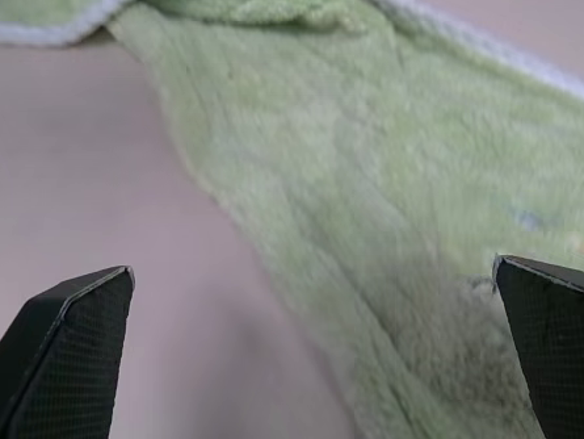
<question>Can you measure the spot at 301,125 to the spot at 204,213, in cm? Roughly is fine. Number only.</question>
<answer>6</answer>
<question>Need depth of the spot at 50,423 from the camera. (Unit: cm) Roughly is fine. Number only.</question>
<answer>6</answer>
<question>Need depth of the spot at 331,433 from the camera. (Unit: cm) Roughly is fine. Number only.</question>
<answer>12</answer>
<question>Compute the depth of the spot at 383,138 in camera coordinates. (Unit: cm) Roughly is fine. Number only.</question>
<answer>20</answer>
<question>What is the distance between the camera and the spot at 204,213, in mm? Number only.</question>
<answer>166</answer>
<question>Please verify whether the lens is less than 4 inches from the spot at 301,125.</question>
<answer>No</answer>
